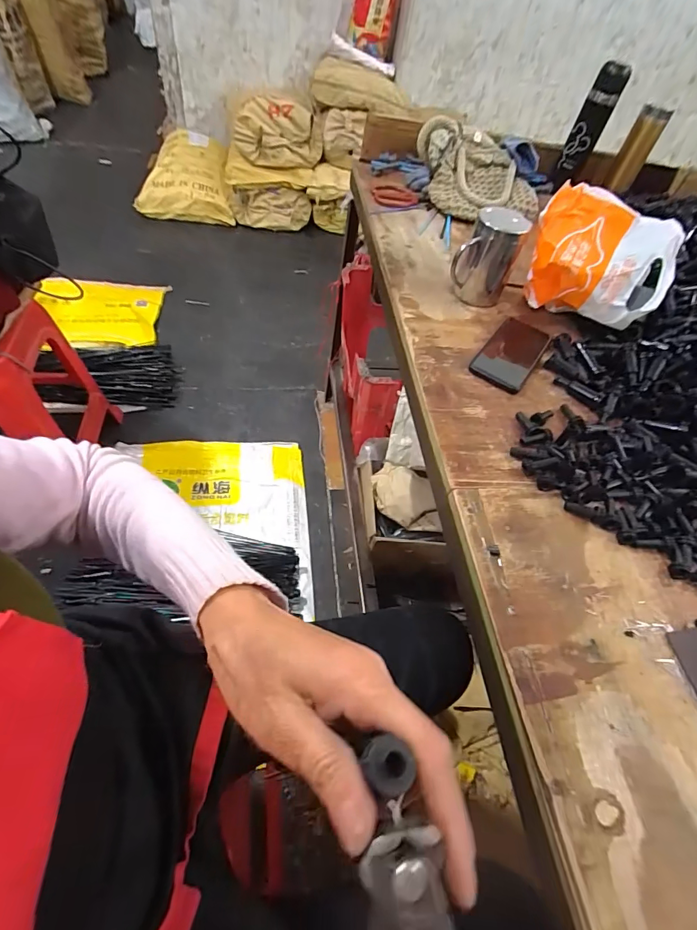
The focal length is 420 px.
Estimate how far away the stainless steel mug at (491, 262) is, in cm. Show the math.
Edges: (508, 208), (465, 304)
Actual size ≈ 16.0 cm
Apparent size = √((508 − 465)² + (304 − 208)²) = 105 px
Depth = focal length × actual size ÷ apparent size = 420 × 16.0 ÷ 105 = 64.0 cm
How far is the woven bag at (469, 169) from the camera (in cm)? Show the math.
Edges: (426, 196), (538, 196)
Actual size ≈ 22.8 cm
Apparent size = 538 − 426 = 112 px
Depth = focal length × actual size ÷ apparent size = 420 × 22.8 ÷ 112 = 85.5 cm
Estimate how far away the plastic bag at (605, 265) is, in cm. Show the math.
Edges: (535, 241), (675, 277)
Actual size ≈ 21.5 cm
Apparent size = √((675 − 535)² + (277 − 241)²) = 145 px
Depth = focal length × actual size ÷ apparent size = 420 × 21.5 ÷ 145 = 62.3 cm
